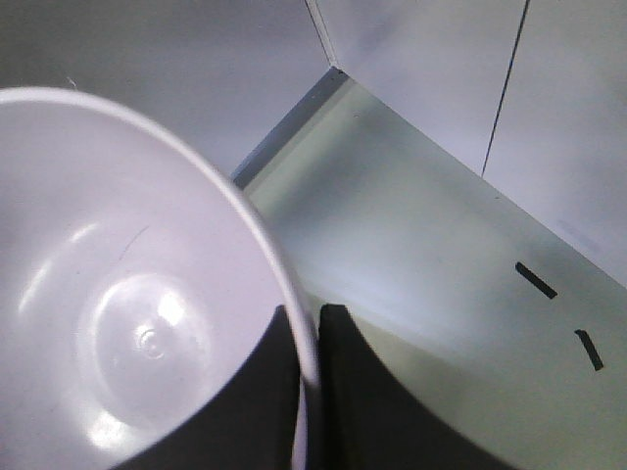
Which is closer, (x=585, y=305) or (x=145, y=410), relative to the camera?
(x=145, y=410)

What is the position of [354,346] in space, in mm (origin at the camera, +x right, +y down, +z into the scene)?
(8, 25, 95)

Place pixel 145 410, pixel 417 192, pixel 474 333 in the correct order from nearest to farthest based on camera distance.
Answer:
pixel 145 410 → pixel 474 333 → pixel 417 192

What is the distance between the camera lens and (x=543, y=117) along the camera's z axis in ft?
2.058

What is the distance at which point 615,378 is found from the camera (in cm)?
97.1

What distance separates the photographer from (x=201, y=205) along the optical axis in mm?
135

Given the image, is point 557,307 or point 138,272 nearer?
point 138,272

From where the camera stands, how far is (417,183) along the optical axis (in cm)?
114.4

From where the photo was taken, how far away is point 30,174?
13.4cm

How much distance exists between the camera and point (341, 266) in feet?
3.720

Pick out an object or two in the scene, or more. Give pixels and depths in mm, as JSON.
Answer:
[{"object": "lavender bowl", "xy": [128, 324], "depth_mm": 154}]

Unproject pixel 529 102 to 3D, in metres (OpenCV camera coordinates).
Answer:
(0.276, -0.150, 0.625)

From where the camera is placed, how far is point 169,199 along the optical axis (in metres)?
0.138

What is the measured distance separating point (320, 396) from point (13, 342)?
0.107m

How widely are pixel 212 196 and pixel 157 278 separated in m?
0.040

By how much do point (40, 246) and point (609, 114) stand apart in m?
0.555

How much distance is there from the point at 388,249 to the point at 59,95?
1.042 m

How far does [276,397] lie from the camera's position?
0.077 m
